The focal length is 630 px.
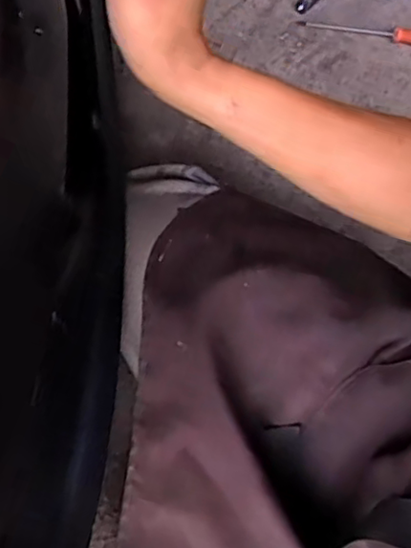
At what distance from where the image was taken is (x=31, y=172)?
0.452m

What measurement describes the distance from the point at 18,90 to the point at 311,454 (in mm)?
348

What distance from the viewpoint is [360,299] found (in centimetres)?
51.6

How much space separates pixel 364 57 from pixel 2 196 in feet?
2.127

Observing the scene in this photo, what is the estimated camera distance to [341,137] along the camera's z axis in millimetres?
387

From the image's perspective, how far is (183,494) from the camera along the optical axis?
55.1cm

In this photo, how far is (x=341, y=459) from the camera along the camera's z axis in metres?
0.507

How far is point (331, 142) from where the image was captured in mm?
387

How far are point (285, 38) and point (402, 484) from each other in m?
0.693

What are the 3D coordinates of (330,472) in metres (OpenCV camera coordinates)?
(0.098, 0.149, 0.507)

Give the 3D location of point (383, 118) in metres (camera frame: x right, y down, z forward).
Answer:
(0.118, -0.104, 0.396)

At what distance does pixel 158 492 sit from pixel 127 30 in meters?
0.386

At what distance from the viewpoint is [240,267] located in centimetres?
53.8

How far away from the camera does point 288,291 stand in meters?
0.529

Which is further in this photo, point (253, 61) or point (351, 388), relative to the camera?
point (253, 61)

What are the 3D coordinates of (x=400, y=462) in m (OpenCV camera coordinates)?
(0.142, 0.132, 0.468)

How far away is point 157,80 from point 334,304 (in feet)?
0.820

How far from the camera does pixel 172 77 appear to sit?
0.353 meters

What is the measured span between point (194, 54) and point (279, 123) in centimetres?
6.9
